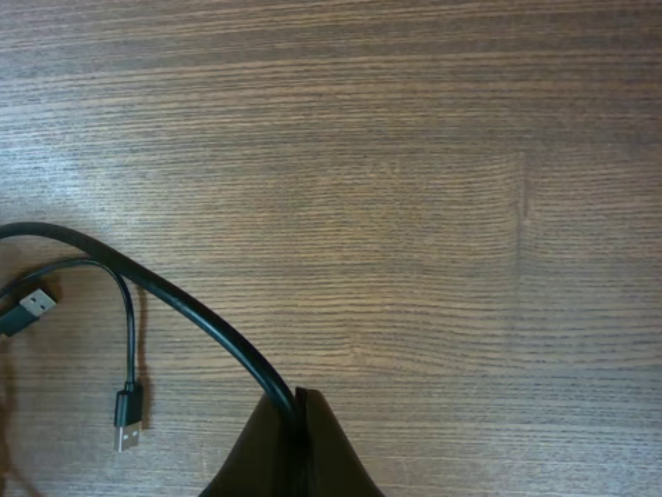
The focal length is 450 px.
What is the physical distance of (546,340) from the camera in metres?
0.216

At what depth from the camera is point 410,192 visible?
8.26 inches

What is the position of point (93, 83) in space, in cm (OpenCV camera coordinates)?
(-11.4, -7.9, 20.5)

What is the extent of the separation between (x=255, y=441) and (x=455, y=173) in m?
0.169

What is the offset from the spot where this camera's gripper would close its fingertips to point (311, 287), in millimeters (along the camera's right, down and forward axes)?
(-2, -16, 120)

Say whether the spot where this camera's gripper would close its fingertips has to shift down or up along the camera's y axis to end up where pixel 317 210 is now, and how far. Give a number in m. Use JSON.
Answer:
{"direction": "up", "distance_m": 0.052}

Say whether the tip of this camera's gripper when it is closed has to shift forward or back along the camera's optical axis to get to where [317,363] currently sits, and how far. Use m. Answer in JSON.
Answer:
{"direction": "forward", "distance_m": 0.123}

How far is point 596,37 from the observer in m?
0.203

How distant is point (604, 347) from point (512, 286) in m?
0.051

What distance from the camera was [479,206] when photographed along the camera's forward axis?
0.210 meters

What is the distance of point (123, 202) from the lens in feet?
0.691

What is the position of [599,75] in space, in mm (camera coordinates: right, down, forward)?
(117, -76, 205)

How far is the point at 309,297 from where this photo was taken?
215mm

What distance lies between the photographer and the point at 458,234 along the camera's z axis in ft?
0.694

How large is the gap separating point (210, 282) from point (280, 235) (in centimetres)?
4.2

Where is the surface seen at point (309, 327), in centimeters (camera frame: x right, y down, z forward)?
(-1.1, 3.8, 21.6)

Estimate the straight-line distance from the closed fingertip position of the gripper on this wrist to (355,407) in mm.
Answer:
134

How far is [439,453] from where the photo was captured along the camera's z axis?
0.222 metres

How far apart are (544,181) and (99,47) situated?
0.216m

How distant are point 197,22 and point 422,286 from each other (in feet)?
0.530

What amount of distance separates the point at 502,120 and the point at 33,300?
0.240 meters

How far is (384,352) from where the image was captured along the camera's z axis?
0.712 ft
